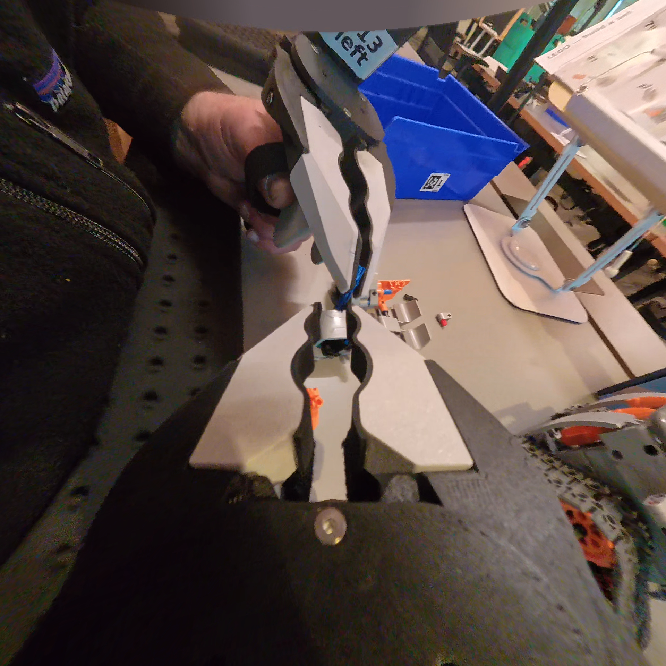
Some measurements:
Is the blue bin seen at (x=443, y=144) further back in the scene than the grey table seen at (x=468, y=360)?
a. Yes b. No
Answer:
a
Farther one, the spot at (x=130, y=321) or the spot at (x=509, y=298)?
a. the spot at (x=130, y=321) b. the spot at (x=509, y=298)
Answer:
b
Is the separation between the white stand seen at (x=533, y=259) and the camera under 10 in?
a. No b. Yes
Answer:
a
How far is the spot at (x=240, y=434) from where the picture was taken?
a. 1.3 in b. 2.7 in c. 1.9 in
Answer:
b
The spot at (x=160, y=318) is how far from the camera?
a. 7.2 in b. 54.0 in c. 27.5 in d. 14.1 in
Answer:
a
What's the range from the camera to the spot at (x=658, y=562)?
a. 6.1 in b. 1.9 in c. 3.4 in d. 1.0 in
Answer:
a
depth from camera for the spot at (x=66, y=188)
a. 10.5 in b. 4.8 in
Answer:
b
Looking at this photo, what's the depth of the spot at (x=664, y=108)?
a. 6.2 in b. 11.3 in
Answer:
b
